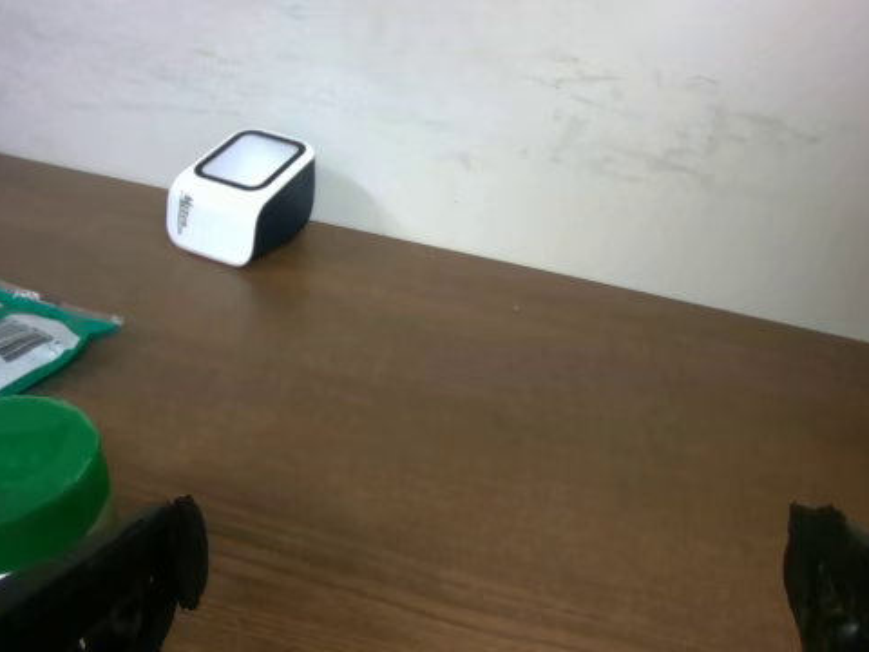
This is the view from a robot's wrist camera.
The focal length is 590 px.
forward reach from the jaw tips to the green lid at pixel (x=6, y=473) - 0.08 m
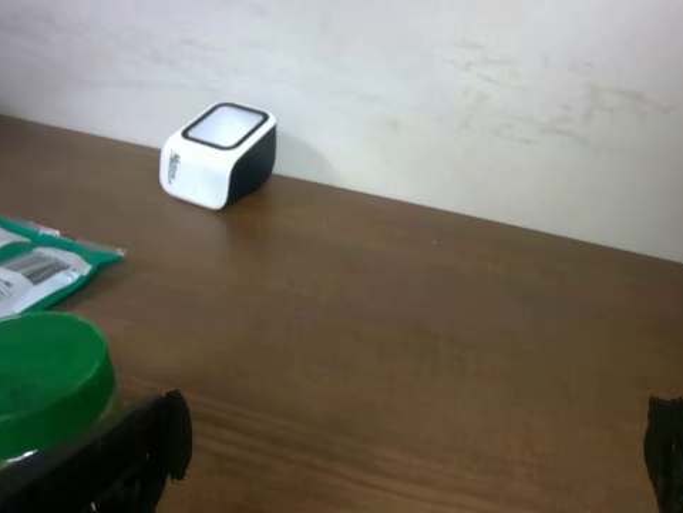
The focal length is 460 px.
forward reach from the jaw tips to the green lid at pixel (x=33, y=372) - 0.08 m
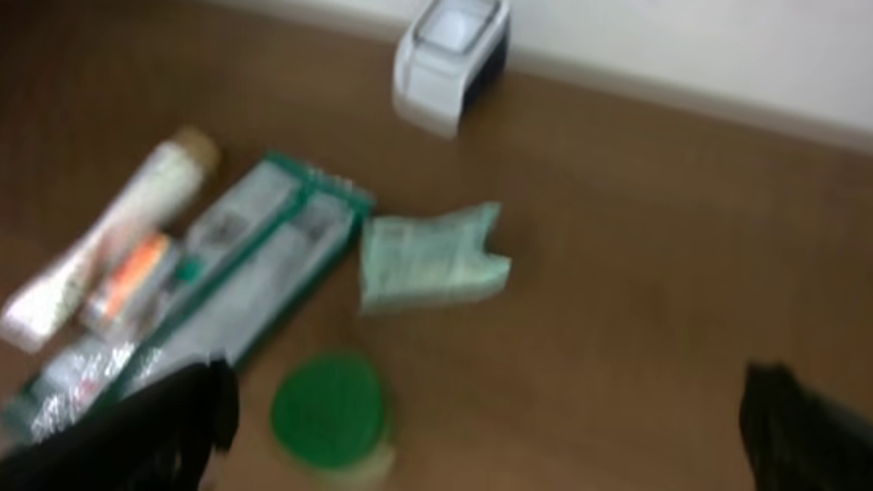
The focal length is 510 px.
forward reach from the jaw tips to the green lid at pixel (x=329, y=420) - 0.14 m
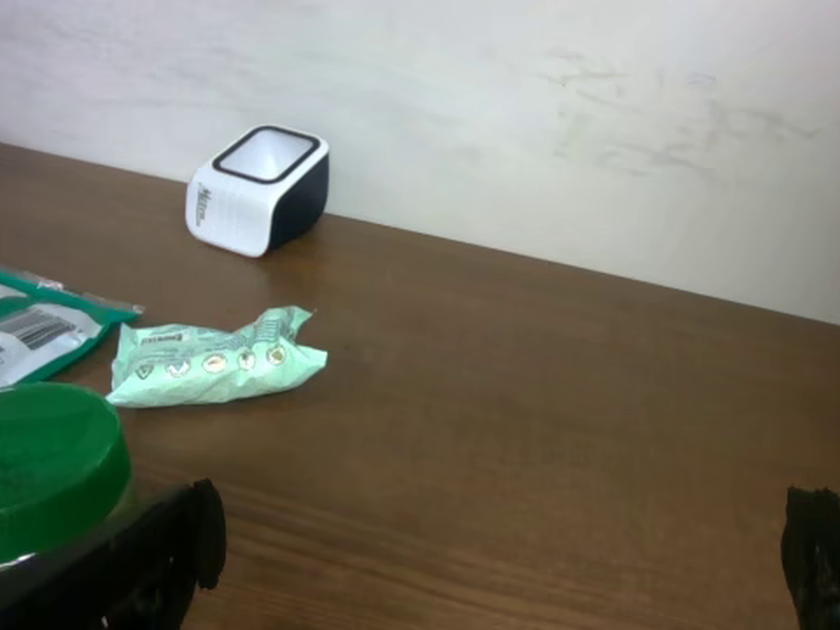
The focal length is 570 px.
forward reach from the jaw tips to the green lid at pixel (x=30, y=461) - 0.08 m
